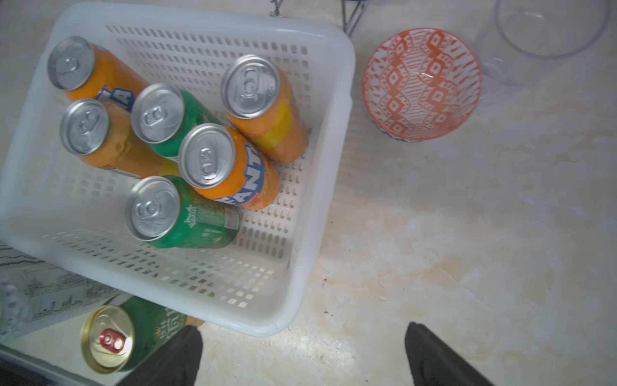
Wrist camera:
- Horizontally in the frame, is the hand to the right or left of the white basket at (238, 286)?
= right
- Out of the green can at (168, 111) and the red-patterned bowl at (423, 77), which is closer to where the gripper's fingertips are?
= green can
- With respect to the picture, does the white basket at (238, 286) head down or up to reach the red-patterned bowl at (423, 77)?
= up
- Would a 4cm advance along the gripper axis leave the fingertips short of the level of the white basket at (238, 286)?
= Yes
